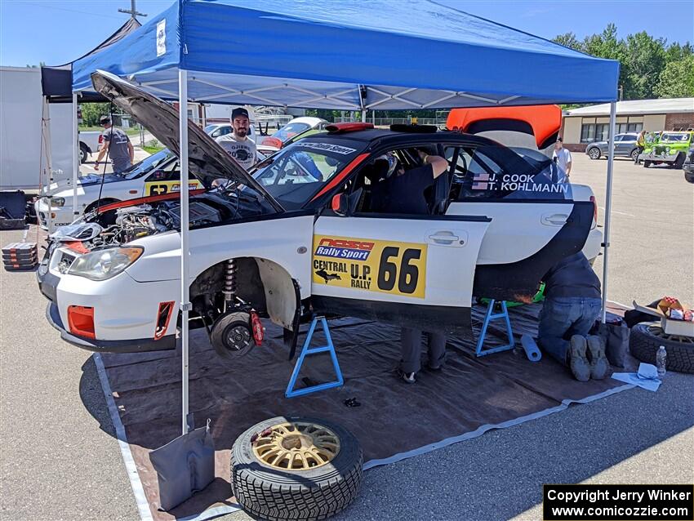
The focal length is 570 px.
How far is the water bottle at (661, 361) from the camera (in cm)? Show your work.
Edges: (661, 345), (660, 377)
Physical size ≈ 26.9 cm
Apparent size = sqrt((661 - 660)^2 + (377 - 345)^2) = 32 px
Distance from the camera = focal length * physical size / apparent size = 570 * 26.9 / 32 = 479.2 cm
